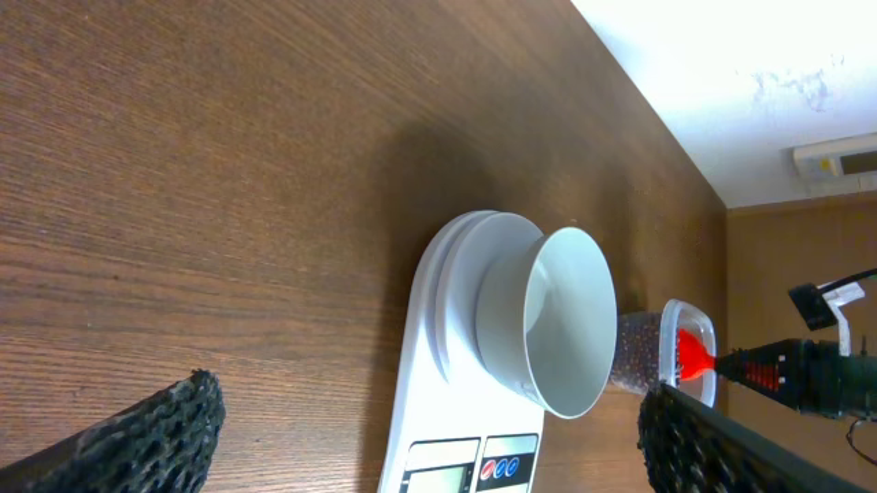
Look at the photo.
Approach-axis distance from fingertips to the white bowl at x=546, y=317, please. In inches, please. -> 8.1
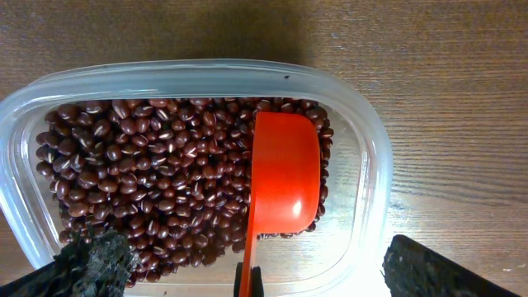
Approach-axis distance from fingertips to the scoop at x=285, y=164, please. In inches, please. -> 1.0
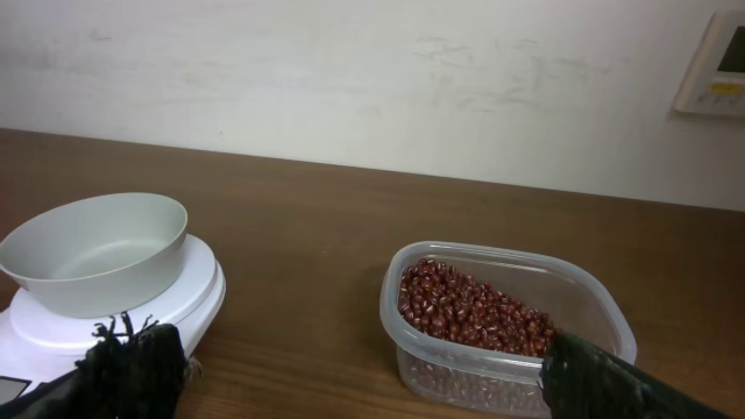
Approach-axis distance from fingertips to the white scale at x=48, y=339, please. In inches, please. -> 4.7
